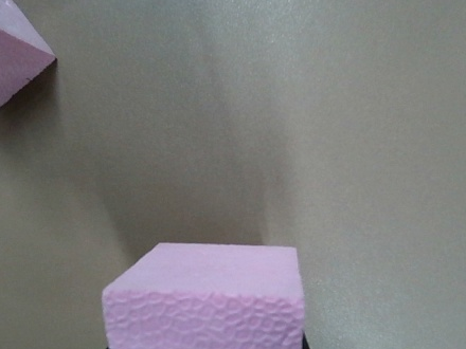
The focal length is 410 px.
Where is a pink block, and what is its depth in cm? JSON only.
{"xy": [205, 316], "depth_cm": 11.5}
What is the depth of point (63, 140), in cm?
20.9
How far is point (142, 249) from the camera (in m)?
0.214
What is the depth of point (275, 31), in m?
0.200
